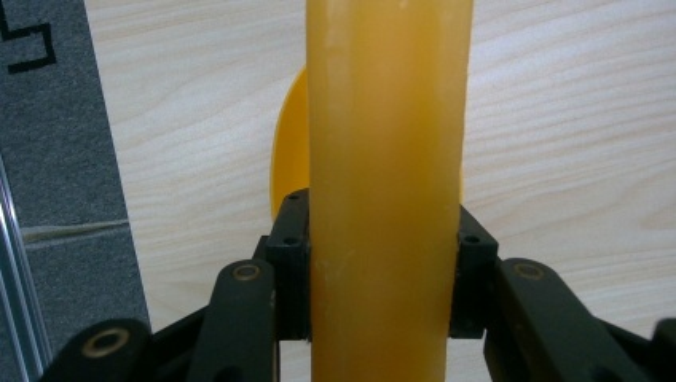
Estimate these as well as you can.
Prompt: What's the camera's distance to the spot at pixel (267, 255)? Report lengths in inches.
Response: 3.1 inches

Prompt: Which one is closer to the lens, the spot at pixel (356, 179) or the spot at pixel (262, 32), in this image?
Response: The spot at pixel (356, 179)

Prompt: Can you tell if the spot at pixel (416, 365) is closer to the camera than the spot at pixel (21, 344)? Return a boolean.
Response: True

